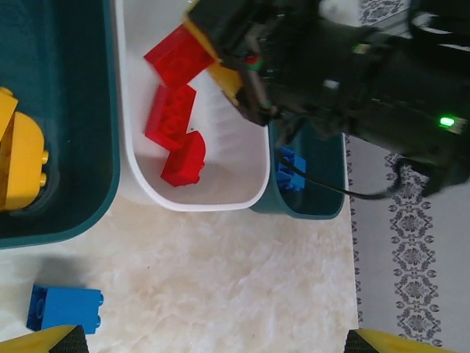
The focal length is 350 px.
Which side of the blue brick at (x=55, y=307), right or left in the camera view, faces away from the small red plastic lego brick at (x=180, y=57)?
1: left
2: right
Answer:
1
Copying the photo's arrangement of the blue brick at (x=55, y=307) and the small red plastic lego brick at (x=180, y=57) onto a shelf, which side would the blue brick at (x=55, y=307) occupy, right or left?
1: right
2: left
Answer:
2
